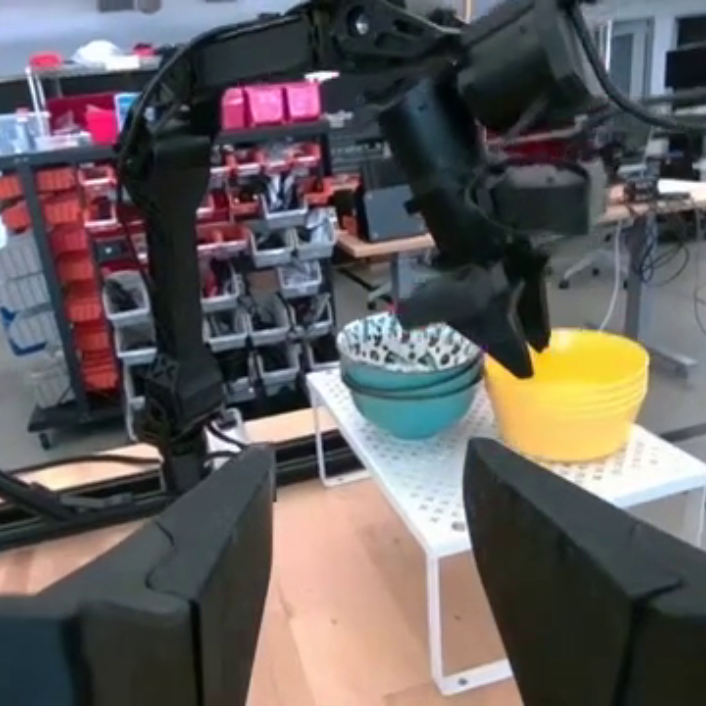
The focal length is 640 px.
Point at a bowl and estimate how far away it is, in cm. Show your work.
Location: (414, 412)
Endpoints: (357, 408), (467, 408)
Span in the image = 467 - 357 = 110 px
True span ~ 8.8 cm
Depth = focal length * true span / span in the image = 640 * 8.8 / 110 = 51.2 cm
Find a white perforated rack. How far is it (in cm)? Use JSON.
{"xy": [650, 471], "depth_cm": 45.6}
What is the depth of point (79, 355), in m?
2.78
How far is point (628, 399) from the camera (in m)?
0.45
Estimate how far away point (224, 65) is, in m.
0.48
